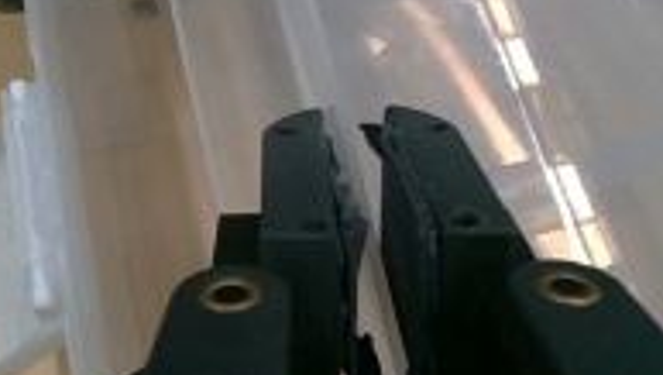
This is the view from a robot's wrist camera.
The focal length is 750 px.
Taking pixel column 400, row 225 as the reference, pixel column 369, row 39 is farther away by 145 mm.
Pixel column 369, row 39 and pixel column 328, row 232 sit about 165 mm from each other.
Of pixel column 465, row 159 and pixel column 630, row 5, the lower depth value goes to pixel column 465, row 159.
